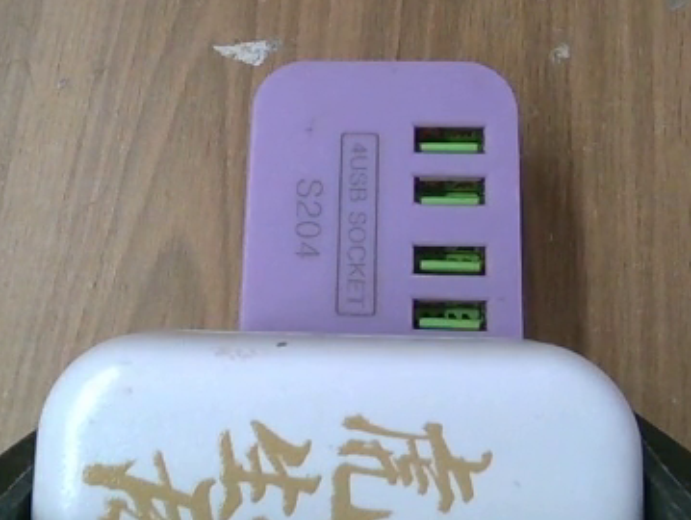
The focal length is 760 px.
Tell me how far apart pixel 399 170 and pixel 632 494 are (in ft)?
0.24

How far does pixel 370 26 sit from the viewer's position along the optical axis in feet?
0.56

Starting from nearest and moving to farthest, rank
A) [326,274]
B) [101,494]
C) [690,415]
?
[101,494], [326,274], [690,415]

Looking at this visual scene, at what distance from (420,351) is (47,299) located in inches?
4.61

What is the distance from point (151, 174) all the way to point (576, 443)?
0.402 ft

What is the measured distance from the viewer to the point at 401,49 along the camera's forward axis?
169 millimetres

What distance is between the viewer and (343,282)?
0.13 metres

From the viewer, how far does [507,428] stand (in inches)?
2.78

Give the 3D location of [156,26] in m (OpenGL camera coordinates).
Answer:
(-0.045, 0.055, -0.173)

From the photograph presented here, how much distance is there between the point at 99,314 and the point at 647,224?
0.12 m

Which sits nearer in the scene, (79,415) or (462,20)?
(79,415)

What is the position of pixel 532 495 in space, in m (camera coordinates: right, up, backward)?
(0.017, -0.021, -0.070)

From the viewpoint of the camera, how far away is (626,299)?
0.16m

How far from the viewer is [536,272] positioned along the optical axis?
160mm

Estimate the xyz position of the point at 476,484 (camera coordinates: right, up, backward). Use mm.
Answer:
(12, -20, -69)

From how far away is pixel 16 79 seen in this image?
0.17 metres

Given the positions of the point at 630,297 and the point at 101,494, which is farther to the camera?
the point at 630,297

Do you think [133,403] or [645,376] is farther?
[645,376]

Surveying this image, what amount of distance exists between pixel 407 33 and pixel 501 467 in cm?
12.2

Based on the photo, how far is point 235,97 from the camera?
16.9 cm

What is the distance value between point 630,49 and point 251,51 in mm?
86

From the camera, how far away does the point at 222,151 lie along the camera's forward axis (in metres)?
0.17

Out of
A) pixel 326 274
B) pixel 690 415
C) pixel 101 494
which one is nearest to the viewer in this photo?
pixel 101 494
